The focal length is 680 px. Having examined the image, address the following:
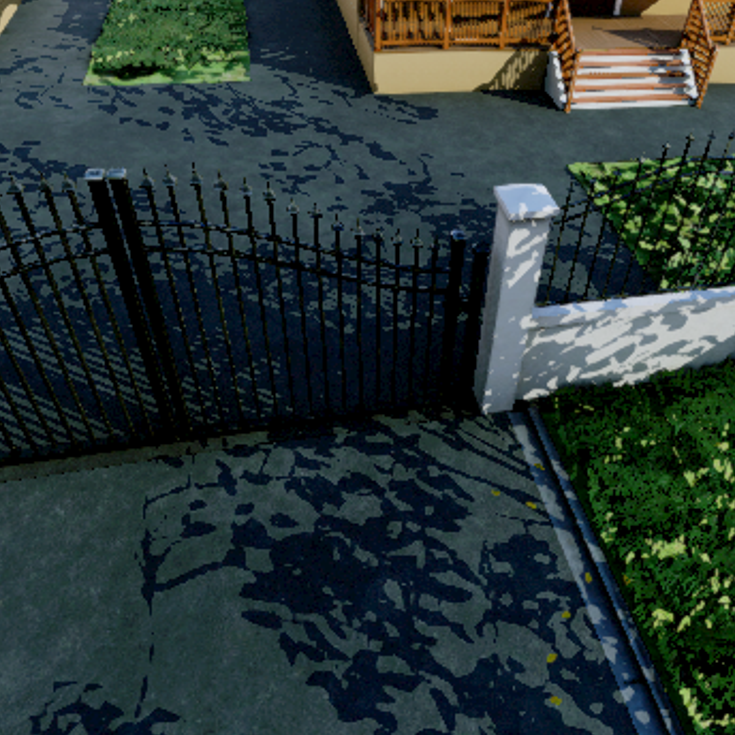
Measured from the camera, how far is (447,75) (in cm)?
1284

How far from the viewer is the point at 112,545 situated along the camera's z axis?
6.17 m

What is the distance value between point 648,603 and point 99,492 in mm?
4912

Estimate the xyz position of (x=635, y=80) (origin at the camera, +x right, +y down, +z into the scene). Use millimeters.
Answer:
(5385, -5765, 12751)

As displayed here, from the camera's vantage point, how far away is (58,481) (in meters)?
6.66

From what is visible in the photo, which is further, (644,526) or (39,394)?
(39,394)

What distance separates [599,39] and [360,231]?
10.6 meters

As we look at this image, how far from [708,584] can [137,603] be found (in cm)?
468

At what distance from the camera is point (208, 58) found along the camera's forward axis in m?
14.0

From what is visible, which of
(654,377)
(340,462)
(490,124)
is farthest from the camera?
(490,124)

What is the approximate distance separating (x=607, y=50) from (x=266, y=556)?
11.9m

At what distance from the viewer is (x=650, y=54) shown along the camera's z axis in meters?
12.8

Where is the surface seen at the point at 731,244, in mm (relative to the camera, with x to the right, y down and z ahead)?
(5335, -1807, 9296)

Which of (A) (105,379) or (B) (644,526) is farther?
(A) (105,379)

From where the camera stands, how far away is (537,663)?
5.33 metres

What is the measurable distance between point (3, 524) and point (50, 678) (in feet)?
5.03

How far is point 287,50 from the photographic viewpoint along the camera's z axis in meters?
14.4

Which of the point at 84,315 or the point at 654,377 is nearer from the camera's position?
the point at 654,377

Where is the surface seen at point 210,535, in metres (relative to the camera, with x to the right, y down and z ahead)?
(-1.30, 1.41, 6.21)

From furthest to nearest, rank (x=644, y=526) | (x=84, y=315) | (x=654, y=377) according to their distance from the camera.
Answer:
(x=84, y=315), (x=654, y=377), (x=644, y=526)

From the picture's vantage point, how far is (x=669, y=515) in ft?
20.0

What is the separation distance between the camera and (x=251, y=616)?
569 cm

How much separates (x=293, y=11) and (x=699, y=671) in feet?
52.8
